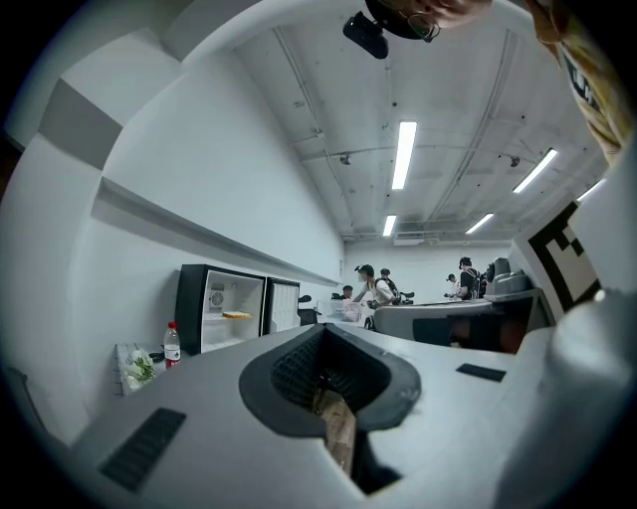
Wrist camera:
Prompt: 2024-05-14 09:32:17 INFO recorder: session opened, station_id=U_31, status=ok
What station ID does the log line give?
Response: The station ID is U_31.

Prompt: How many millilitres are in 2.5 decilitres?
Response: There are 250 millilitres in 2.5 decilitres.

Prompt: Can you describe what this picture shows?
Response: A fisheye view from a gripper in a white room, with an open mini fridge and a bottle on the left, several people working in the background, and long lights on the ceiling.

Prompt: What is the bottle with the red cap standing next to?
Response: It's standing next to the small open fridge.

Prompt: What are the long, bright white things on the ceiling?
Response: They are ceiling light fixtures.

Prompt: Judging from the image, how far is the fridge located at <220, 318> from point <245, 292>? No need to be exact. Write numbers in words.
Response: Two hundred eighty-six millimetres.

